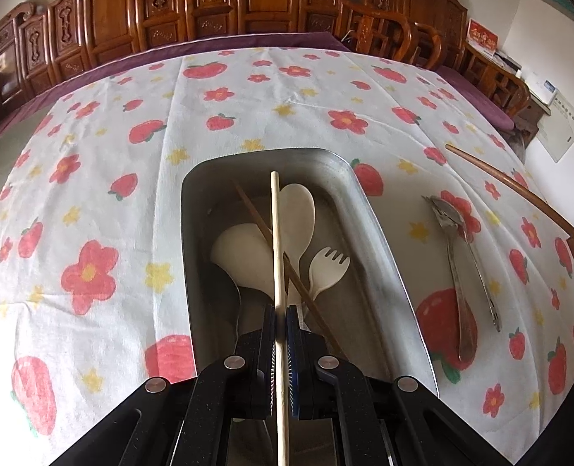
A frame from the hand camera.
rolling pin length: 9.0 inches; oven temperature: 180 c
Operator: Estimate the distance from the camera to the white spork located at (x=327, y=266).
Robot: Looks like 17.4 centimeters.
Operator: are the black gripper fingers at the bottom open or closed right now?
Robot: they look closed, with the two fingers meeting in the middle.
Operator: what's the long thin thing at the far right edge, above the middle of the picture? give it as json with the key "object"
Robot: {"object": "brown wooden stick"}
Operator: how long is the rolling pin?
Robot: the rolling pin is 9.0 inches long.
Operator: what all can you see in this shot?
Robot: there's a grey bin with white and wooden utensils in it, a strawberry and flower tablecloth, some metal utensils, a brown stick, wooden chairs and a black gripper.
